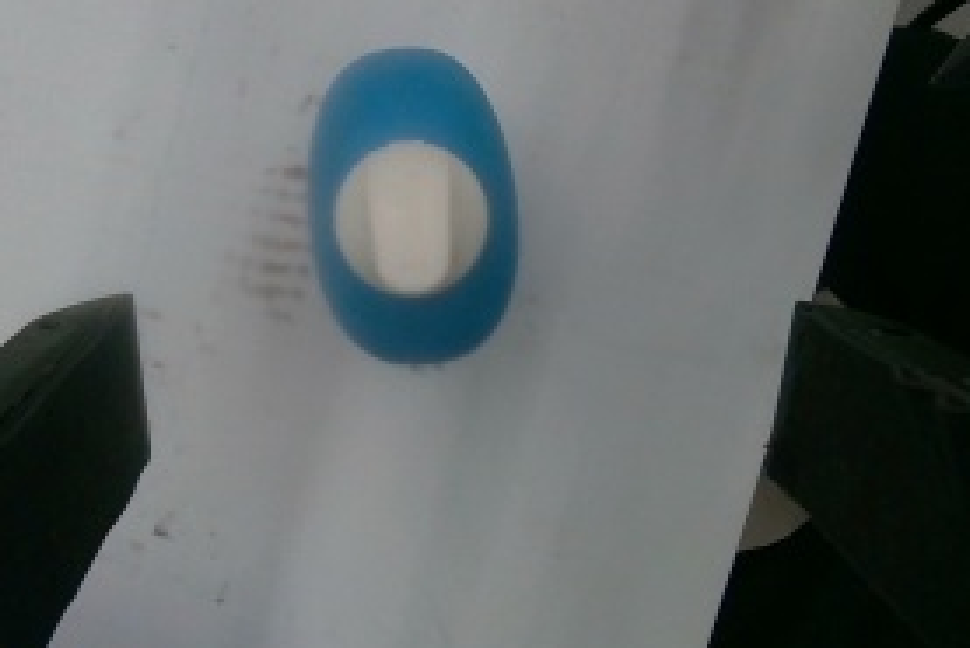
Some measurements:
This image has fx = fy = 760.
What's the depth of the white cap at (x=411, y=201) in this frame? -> Roughly 6 in.
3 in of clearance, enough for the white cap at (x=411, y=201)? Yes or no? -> yes
